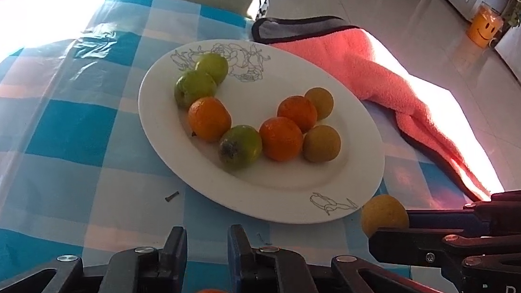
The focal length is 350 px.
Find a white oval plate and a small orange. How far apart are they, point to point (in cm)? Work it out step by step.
White oval plate: at (298, 190), depth ≈ 23.6 cm
Small orange: at (282, 137), depth ≈ 24.4 cm
Gap across the image ≈ 3.8 cm
Depth gap = 24.4 − 23.6 = 0.8 cm
Distance = √(gap across the image² + depth gap²) = √(3.8² + 0.8²) = 3.9 cm
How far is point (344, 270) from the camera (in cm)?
8.8
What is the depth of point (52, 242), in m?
0.186
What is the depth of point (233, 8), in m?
0.411
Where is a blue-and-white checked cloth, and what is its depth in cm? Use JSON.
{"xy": [42, 167], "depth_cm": 21.5}
